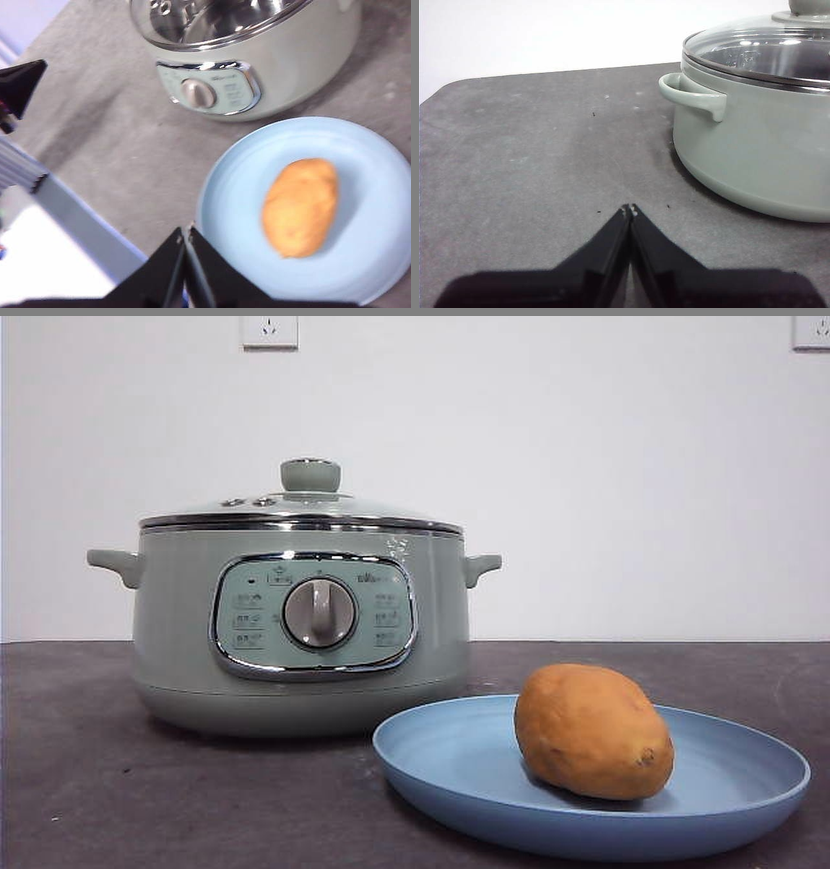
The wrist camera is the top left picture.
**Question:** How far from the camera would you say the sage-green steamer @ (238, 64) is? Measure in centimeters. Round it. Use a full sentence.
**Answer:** The camera sees the sage-green steamer @ (238, 64) at a depth of 31 cm.

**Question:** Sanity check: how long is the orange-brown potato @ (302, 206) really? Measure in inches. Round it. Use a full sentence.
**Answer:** The real-world length of the orange-brown potato @ (302, 206) comes to approximately 3 in.

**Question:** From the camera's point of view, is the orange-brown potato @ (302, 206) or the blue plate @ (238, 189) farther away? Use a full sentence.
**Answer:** Of the blue plate @ (238, 189) and the orange-brown potato @ (302, 206), the more remote from the camera is the blue plate.

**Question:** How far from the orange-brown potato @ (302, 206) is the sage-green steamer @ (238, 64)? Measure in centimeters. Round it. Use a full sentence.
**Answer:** The orange-brown potato @ (302, 206) lies at a distance from the sage-green steamer @ (238, 64) of about 14 cm.

